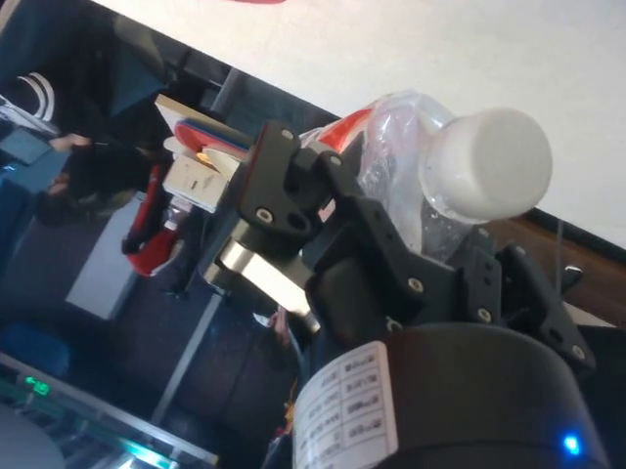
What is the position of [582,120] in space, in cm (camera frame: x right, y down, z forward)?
(21.6, -10.0, 48.4)

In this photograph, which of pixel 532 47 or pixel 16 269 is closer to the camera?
pixel 532 47

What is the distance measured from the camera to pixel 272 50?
625mm

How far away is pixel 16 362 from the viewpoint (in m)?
4.402

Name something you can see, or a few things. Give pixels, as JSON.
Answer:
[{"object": "white cap", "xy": [486, 162]}]

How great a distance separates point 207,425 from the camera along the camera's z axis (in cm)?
496.9

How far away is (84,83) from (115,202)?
1199 millimetres

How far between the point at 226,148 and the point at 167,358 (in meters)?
3.967

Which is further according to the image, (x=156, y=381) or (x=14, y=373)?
(x=156, y=381)

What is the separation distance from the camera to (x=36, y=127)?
112.00 inches

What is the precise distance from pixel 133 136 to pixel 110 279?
261.3 cm

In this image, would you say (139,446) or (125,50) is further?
(139,446)

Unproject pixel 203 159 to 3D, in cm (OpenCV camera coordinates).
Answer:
(-28.9, -22.2, 154.8)

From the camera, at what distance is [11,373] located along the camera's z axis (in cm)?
441.3

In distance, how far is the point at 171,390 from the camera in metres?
4.959

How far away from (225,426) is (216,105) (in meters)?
3.898

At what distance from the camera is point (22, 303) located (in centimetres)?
474.3

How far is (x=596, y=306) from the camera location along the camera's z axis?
1.197m
